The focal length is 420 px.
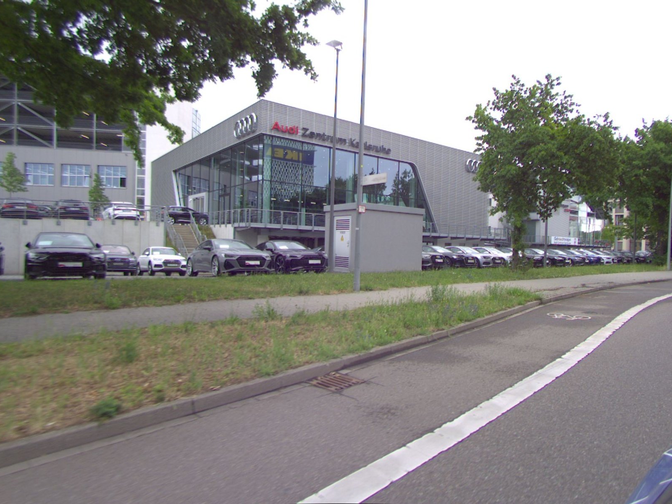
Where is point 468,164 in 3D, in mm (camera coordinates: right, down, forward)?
(14667, -9309, 45820)

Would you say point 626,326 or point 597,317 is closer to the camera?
point 626,326

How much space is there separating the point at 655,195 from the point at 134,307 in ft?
111

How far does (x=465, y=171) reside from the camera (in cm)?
4587

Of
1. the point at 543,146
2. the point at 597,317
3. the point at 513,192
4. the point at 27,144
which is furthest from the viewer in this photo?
the point at 27,144

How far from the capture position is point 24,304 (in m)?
7.64

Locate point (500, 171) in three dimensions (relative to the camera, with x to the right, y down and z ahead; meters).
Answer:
(7.01, -3.28, 17.64)

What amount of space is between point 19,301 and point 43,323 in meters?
1.72

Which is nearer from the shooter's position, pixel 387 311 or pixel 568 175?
pixel 387 311

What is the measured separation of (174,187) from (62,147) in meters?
34.0

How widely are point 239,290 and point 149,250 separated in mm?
15339

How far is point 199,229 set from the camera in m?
34.1

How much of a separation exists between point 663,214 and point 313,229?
26.9 metres

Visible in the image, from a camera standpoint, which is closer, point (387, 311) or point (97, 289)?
point (387, 311)

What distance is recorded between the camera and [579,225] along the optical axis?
2476 inches

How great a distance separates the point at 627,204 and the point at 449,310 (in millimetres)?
27850

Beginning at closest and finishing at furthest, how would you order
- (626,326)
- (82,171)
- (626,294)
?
(626,326) → (626,294) → (82,171)

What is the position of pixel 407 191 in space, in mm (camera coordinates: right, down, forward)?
(11322, -9138, 65618)

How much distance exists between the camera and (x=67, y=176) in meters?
59.3

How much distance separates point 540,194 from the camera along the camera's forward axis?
68.3 ft

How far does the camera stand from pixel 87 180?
5055 centimetres

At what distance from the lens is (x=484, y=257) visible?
2259cm

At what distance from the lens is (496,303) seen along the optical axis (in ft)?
31.5
